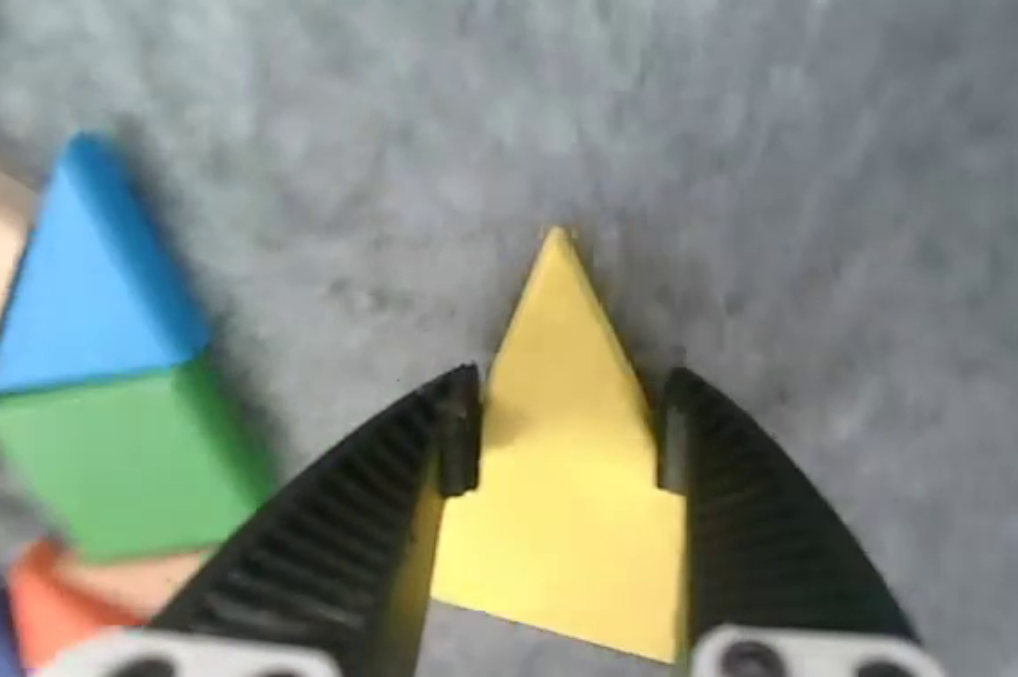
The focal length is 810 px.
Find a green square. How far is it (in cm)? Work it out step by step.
Position in the image: (142, 464)
Edges: (27, 486), (250, 441)
Apparent span = sqrt((250 - 27)^2 + (486 - 441)^2) = 227 px
True span: about 3.7 cm
Distance = focal length * true span / apparent span = 810 * 3.7 / 227 = 13.2 cm
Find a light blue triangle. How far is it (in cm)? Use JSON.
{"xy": [99, 310], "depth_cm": 11.6}
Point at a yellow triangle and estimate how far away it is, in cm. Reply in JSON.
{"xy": [565, 545], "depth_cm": 13.2}
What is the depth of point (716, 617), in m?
0.079
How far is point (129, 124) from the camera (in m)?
0.110
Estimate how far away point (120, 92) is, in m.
0.107
